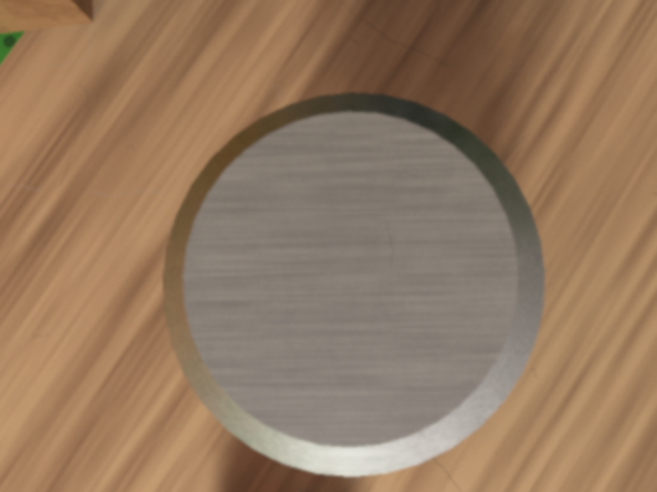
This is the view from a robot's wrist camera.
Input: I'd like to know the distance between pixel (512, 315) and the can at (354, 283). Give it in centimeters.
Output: 2.1 cm
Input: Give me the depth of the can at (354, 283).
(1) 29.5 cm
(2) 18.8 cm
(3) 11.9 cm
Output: 3
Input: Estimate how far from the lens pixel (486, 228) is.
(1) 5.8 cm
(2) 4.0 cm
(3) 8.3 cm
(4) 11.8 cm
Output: 4
